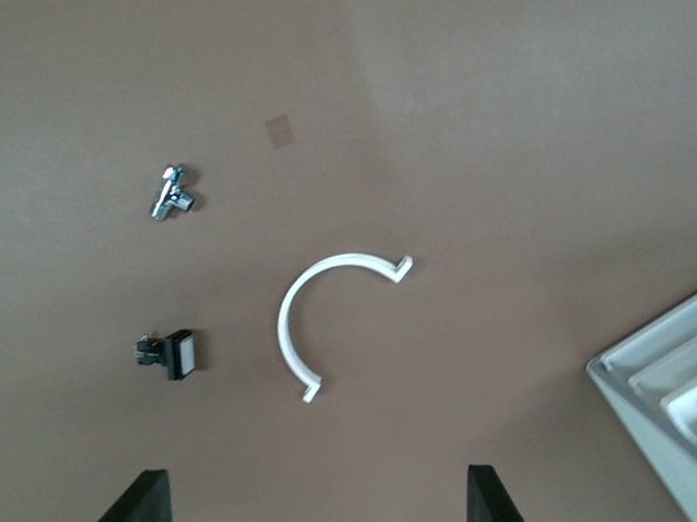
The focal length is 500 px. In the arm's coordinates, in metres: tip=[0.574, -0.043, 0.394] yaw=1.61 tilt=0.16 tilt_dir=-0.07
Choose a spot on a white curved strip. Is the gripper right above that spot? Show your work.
White curved strip: pixel (393, 272)
Going straight down, the gripper lands at: (349, 257)
Error right in the picture ≈ 0.047 m
Error up in the picture ≈ -0.015 m
Picture right, in the arm's axes = (cos(yaw), sin(yaw)) = (cos(1.61), sin(1.61)) = (-0.039, 0.999)
Picture up, in the arm's axes = (-sin(yaw), cos(yaw)) = (-0.999, -0.039)
Move = error right · picture right + error up · picture up = 0.047 · (-0.039, 0.999) + (-0.015) · (-0.999, -0.039) = (0.013, 0.048) m
New position = tip + move = (0.574, -0.043) + (0.013, 0.048) = (0.587, 0.005) m
Length of the move = √(0.013² + 0.048²) = 0.050 m
Lined up (within 0.02 m)? 0.050 ≥ 0.02, so no
